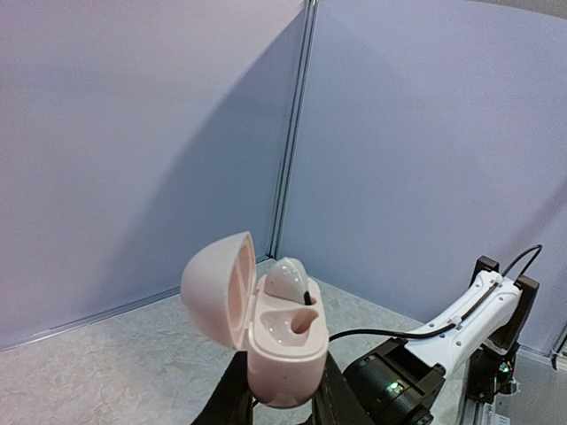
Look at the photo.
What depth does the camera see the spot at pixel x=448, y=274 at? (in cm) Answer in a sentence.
The distance from the camera to the spot at pixel x=448, y=274 comes out to 75.9 cm.

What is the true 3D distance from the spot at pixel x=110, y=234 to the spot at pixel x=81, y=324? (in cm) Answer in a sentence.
The distance of the spot at pixel x=110, y=234 from the spot at pixel x=81, y=324 is about 21.4 cm.

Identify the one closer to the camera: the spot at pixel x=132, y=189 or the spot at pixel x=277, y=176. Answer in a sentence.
Looking at the spot at pixel x=132, y=189 and the spot at pixel x=277, y=176, the camera sits closer to the spot at pixel x=132, y=189.

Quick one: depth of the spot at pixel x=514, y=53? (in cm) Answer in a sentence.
Along the camera's viewing axis, the spot at pixel x=514, y=53 is 56.2 cm out.

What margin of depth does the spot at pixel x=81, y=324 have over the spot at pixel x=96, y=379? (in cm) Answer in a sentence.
The depth gap between the spot at pixel x=96, y=379 and the farther spot at pixel x=81, y=324 is 12.0 cm.

